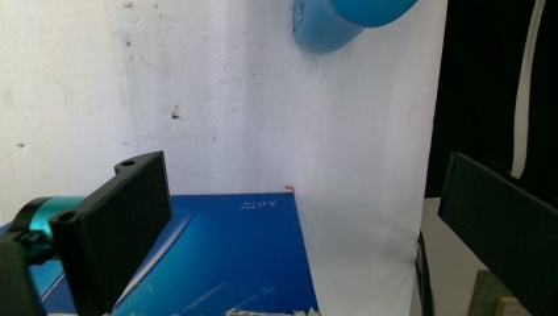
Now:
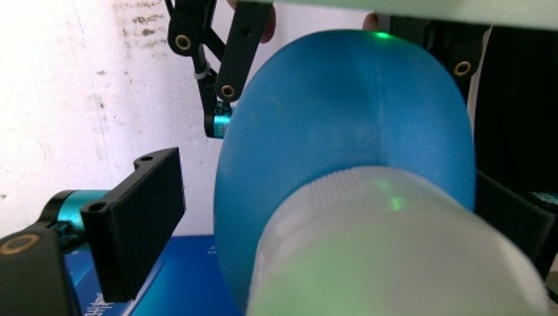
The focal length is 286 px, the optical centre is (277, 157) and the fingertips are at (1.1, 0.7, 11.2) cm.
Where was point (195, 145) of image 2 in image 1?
[227, 90]
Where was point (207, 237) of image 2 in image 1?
[237, 196]
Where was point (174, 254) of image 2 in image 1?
[202, 210]
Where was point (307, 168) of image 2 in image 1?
out of view
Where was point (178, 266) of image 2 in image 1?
[208, 219]
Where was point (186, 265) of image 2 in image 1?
[217, 218]
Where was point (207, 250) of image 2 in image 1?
[240, 206]
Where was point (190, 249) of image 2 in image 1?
[219, 205]
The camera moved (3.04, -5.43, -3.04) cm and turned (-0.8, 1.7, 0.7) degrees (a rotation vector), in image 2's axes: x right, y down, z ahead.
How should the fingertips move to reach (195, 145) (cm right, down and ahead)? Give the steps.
In image 1: (227, 90)
Lens distortion: small
Corrected for the turn = (227, 90) rotated by (0.8, -1.7, -0.7) degrees = (217, 86)
Disparity in y = 86 − 145 = -59 px
Pixels from centre = 86 − 157 = -71 px
Depth = (focal length × move down − pixels from centre × move ahead) ÷ disparity = (286 × (-5.43) − (-71) × (-3.04)) ÷ (-59) = (-1552.98 − 215.84) ÷ (-59) = -1768.82 ÷ (-59) = 30.0 cm
Right of the camera = (x − centre x) × depth ÷ focal length = (195 − 277) × 30.0 ÷ 286 = -8.6 cm
Down from the camera = (y − centre y) × depth ÷ focal length = (145 − 157) × 30.0 ÷ 286 = -1.3 cm
Offset = (right, down, depth) − fingertips = (-8.6, -1.3, 30.0) − (1.1, 0.7, 11.2) = (-9.7, -2.0, 18.8) cm
Is that point where the fingertips would close? no
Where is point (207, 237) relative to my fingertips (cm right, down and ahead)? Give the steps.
In image 1: (237, 196)
Lens distortion: small
Corrected for the turn = (237, 196) rotated by (0.8, -1.7, -0.7) degrees = (229, 193)
Disparity in y = 193 − 237 = -44 px
Pixels from centre = 193 − 157 = 36 px
Depth = (focal length × move down − pixels from centre × move ahead) ÷ disparity = (286 × (-5.43) − 36 × (-3.04)) ÷ (-44) = (-1552.98 − (-109.44)) ÷ (-44) = -1443.54 ÷ (-44) = 32.8 cm
Right of the camera ≈ -8.1 cm
Down from the camera ≈ 9.3 cm
Offset = (right, down, depth) − fingertips = (-8.1, 9.3, 32.8) − (1.1, 0.7, 11.2) = (-9.2, 8.6, 21.6) cm
Is that point where the fingertips would close? no
